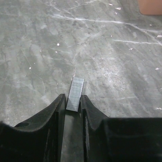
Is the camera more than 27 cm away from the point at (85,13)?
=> No.
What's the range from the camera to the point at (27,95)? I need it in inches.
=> 6.1 in.
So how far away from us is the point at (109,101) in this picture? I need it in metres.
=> 0.155 m.
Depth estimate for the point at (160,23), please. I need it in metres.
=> 0.197 m.
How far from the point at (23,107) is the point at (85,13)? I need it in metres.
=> 0.146 m.
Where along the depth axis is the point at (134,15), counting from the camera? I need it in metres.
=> 0.201 m.
